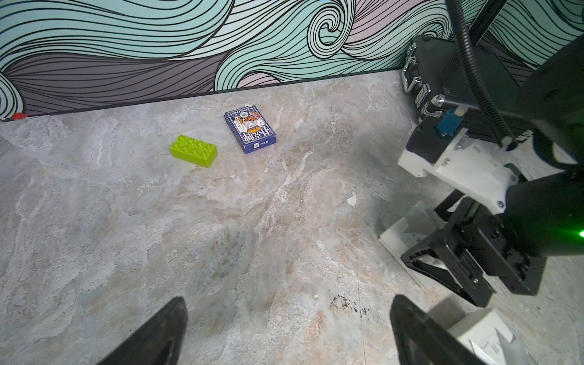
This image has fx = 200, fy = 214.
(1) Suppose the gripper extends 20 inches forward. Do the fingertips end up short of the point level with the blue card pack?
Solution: nope
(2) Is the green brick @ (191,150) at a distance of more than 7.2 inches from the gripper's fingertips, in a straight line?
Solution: yep
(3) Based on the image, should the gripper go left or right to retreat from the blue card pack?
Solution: right
